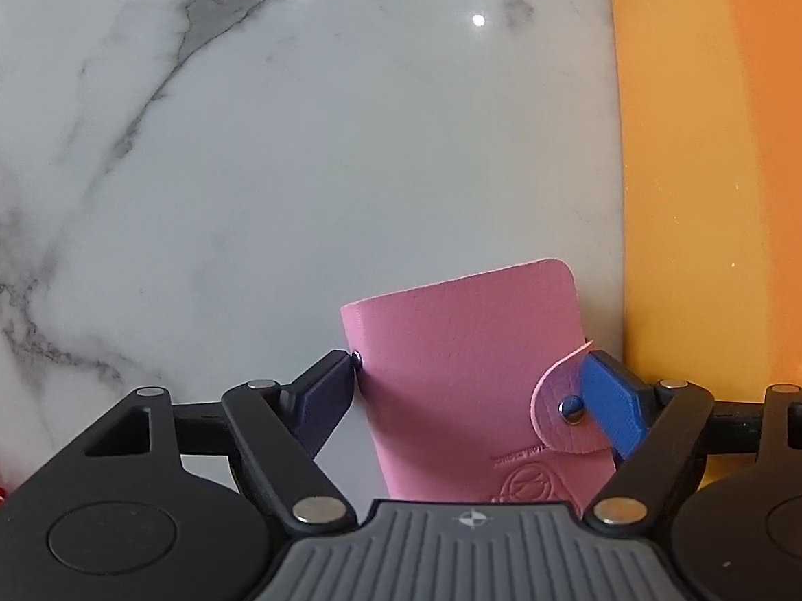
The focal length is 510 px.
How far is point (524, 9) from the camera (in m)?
0.211
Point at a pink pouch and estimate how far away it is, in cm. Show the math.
Position in the image: (471, 363)
Endpoints: (371, 427), (578, 380)
Size in the image = sqrt((578 - 371)^2 + (427 - 380)^2) = 212 px
Actual size: about 6.0 cm
Depth = focal length * actual size / size in the image = 510 * 6.0 / 212 = 14.4 cm
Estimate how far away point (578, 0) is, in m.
0.220
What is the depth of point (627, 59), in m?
0.202
